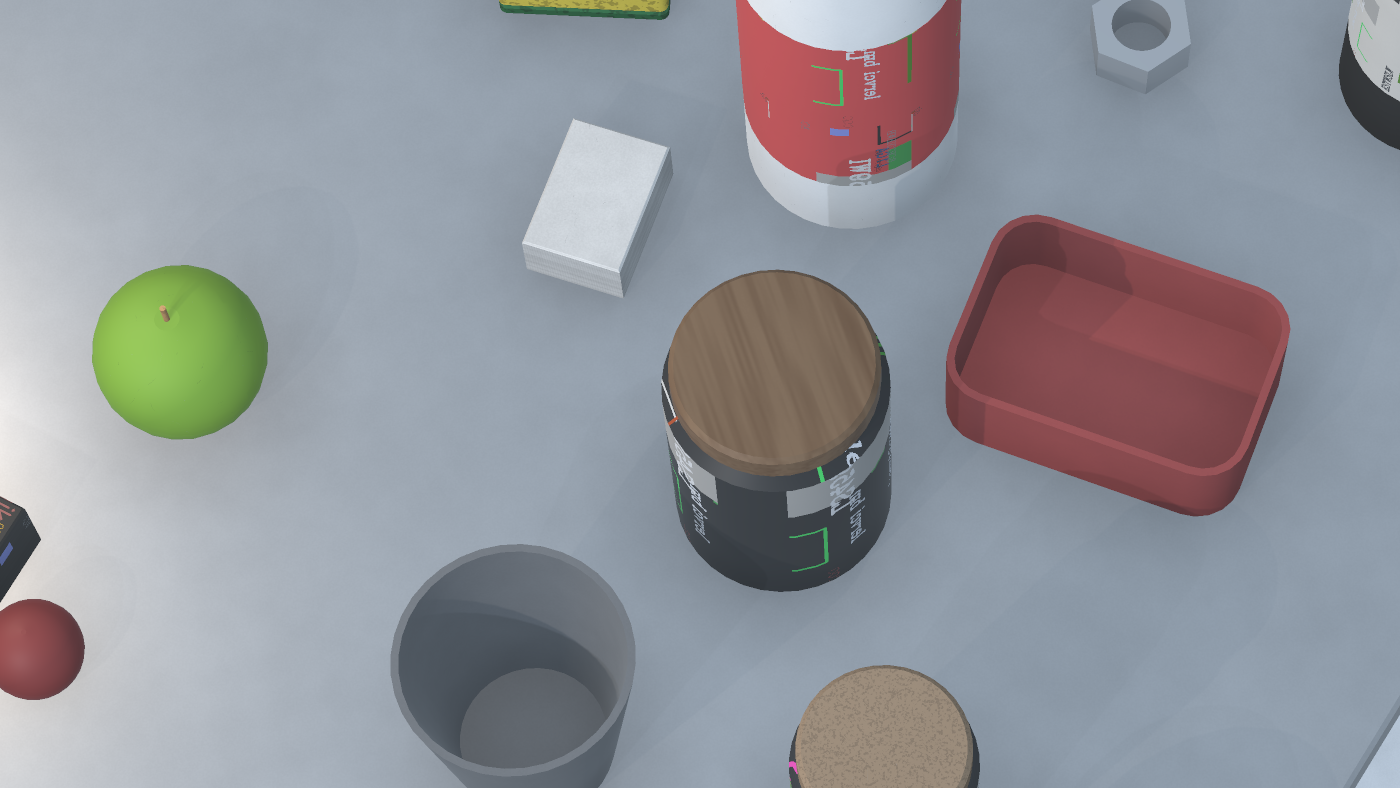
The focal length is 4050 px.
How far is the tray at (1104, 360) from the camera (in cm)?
160.2
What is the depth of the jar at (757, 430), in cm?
151.9
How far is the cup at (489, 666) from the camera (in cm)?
150.0
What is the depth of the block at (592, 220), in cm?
169.2
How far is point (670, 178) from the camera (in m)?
1.68
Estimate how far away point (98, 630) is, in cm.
161.9
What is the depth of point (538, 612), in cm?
156.1
